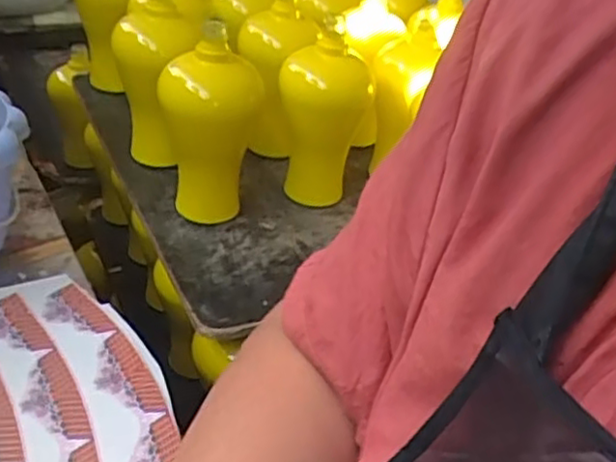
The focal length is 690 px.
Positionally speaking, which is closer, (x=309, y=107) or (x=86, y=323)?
(x=86, y=323)

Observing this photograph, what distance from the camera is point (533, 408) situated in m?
0.206

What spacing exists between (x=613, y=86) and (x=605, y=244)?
5.2cm

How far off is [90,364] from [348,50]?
0.428 metres

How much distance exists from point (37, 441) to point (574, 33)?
1.210 feet

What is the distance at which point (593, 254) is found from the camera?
205 mm

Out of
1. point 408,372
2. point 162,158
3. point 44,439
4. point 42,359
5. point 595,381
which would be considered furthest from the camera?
point 162,158

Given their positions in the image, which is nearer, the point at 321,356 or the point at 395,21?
the point at 321,356

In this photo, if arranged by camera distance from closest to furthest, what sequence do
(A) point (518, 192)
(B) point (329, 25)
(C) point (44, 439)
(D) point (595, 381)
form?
(D) point (595, 381), (A) point (518, 192), (C) point (44, 439), (B) point (329, 25)

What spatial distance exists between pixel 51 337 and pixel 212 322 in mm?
159

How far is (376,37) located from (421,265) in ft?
2.117

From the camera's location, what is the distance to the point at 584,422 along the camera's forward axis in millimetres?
196

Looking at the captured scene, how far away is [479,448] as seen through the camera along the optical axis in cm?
22.3

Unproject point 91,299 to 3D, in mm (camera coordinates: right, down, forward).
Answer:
(-162, 51, 520)

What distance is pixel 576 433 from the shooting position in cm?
19.7

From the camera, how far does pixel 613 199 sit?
8.04 inches

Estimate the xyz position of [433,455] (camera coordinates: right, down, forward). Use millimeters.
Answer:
(44, 79, 243)

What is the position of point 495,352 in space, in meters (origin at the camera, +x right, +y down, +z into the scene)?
(0.063, 0.041, 0.231)

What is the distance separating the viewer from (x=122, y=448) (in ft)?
1.372

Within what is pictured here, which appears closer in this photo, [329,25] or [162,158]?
[329,25]

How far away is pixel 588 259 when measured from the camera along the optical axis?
8.09 inches

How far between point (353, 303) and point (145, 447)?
0.614ft

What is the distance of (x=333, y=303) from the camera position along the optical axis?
0.325m
